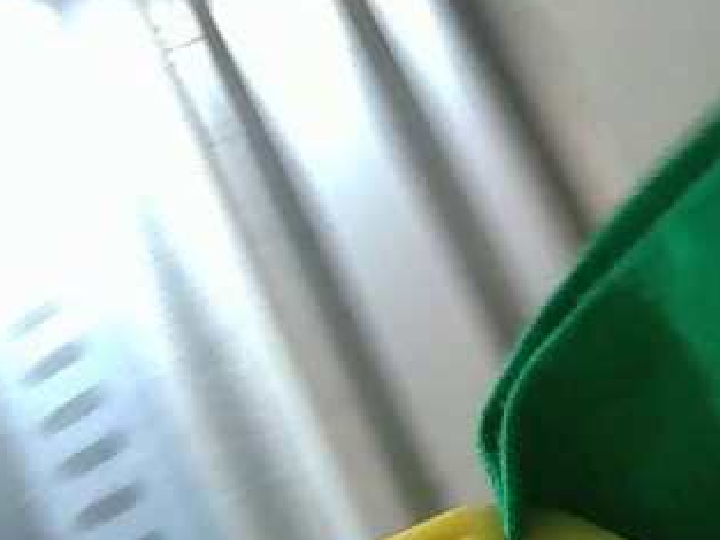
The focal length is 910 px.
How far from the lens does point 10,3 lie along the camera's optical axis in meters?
0.210

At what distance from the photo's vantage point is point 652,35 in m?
0.143

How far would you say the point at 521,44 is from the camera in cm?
15.4

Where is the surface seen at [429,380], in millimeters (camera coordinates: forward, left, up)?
(164, -13, -20)

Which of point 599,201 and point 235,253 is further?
point 235,253

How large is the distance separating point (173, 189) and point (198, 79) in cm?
2.3

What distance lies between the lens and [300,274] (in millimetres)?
177

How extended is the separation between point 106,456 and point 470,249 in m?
0.092

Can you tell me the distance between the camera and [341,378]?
173 mm

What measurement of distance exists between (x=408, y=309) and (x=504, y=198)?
27 millimetres

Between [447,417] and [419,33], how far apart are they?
70mm

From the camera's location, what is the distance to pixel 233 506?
0.185m

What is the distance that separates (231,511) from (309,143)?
0.074 metres

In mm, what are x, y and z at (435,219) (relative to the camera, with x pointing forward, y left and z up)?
(163, -14, 9)

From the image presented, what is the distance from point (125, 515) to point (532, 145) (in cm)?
11.5

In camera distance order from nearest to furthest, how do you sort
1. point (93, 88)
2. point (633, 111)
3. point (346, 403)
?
point (633, 111) → point (346, 403) → point (93, 88)

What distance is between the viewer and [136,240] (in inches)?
7.67

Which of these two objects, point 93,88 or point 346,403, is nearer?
point 346,403

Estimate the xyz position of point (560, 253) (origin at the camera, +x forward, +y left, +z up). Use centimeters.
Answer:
(15.2, -3.4, 0.3)

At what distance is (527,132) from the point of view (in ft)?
0.506

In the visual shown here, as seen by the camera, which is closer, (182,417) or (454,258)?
(454,258)

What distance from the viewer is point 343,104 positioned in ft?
0.563

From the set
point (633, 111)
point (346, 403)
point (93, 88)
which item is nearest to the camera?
point (633, 111)
